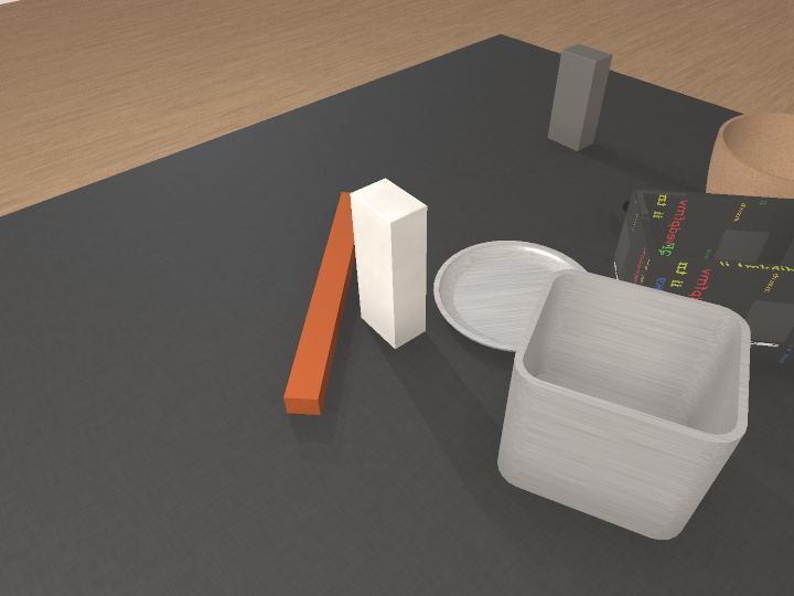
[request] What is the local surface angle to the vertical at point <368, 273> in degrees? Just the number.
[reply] 0
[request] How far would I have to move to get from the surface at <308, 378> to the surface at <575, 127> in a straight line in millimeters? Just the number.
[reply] 438
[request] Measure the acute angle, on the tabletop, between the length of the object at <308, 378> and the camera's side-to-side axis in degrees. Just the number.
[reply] 85
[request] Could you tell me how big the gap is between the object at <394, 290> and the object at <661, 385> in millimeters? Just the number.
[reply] 89
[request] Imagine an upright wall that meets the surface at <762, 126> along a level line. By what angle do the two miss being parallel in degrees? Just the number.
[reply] 4
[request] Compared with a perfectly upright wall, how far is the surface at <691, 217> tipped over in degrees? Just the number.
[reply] 0
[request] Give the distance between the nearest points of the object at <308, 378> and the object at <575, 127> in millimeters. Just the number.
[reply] 252
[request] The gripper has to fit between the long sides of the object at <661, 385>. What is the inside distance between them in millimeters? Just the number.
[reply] 92
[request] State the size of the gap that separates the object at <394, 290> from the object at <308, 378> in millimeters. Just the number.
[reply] 16
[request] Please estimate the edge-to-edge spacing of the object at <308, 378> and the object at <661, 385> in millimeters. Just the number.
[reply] 125
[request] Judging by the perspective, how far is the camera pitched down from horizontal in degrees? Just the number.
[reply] 43
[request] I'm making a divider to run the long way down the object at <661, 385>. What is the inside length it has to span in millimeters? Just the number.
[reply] 106
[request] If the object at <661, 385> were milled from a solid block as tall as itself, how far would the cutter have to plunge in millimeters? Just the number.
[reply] 95
